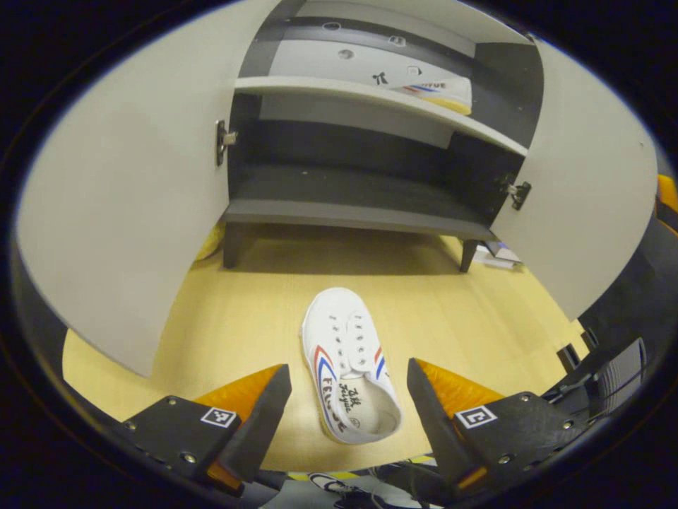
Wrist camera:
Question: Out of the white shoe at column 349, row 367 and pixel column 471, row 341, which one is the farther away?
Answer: Probably pixel column 471, row 341.

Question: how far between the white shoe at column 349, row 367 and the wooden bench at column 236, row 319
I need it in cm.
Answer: 17.3 centimetres

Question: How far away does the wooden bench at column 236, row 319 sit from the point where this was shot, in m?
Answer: The depth is 0.280 metres.

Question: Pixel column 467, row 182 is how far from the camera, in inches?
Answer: About 17.3 inches.

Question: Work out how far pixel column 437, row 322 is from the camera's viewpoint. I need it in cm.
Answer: The camera is 32.5 centimetres from pixel column 437, row 322.

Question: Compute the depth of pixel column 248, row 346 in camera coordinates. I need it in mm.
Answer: Around 252 millimetres.

